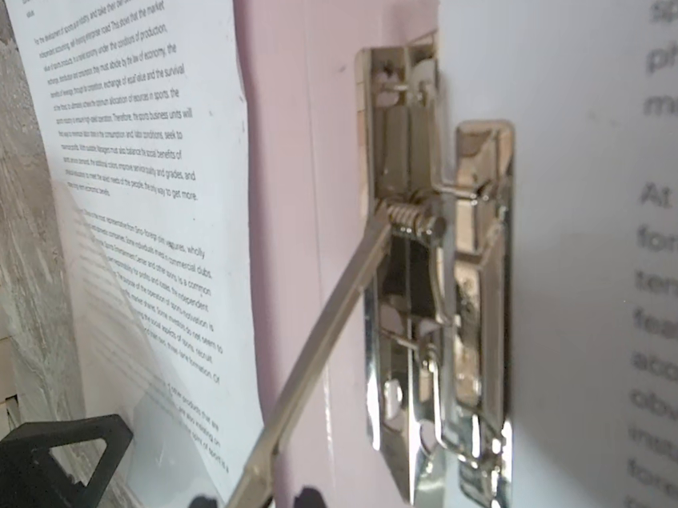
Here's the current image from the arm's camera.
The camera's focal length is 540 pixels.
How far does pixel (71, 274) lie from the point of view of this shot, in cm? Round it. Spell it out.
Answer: Thirty centimetres
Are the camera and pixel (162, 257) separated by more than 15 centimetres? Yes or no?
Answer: Yes
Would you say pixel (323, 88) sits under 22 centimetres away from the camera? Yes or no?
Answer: Yes
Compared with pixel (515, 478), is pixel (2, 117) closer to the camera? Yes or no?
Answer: No
